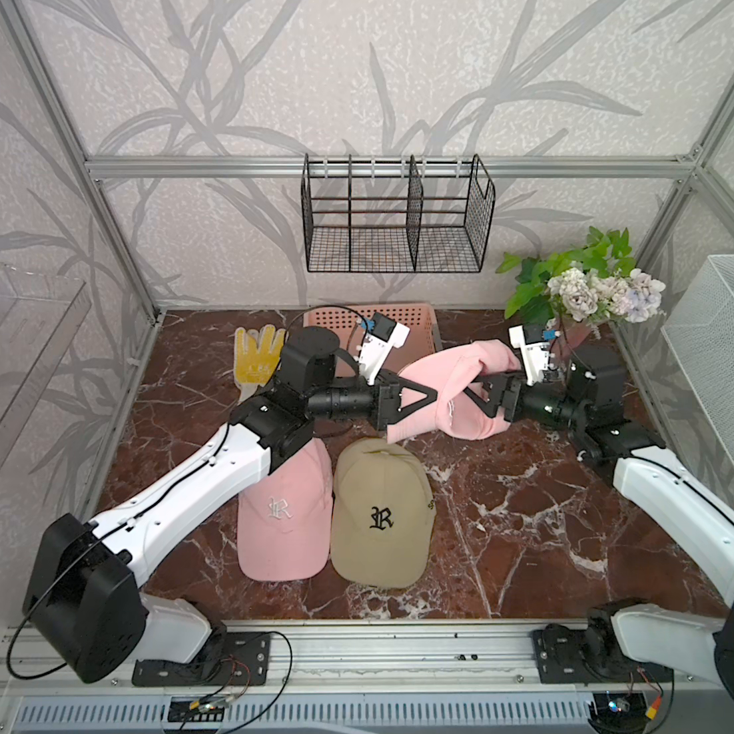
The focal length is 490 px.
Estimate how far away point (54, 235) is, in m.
0.91
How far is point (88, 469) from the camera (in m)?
1.01
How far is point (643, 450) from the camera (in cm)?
58.1
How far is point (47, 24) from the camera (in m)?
0.79
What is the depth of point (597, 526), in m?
0.89
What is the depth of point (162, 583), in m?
0.82
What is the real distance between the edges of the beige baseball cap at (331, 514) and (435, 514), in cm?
18.7
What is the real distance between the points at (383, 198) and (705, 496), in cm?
77.7
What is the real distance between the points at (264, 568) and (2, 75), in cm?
89.4
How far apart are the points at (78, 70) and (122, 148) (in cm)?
14.2
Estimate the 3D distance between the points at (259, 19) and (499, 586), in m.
1.01
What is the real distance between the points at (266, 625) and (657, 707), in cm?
59.3
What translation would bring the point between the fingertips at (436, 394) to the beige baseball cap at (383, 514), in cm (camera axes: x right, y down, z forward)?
-6.8, 21.6, 14.4
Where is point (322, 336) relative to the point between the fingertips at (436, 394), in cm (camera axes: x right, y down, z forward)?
-15.2, -7.9, -9.3
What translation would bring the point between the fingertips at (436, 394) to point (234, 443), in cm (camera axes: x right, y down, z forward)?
-24.3, 4.0, -15.2
